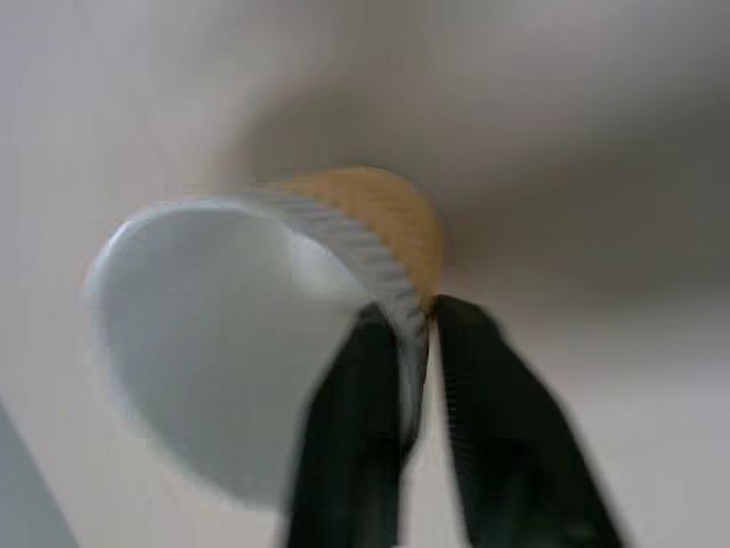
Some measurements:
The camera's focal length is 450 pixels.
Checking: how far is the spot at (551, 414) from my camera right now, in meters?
0.066 meters
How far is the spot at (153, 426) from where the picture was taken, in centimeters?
10.0 centimeters
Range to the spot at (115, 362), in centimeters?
9.8 centimeters
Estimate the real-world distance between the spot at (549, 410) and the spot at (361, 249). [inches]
1.6 inches
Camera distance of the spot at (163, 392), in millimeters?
104 millimeters
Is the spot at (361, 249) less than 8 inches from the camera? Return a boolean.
true
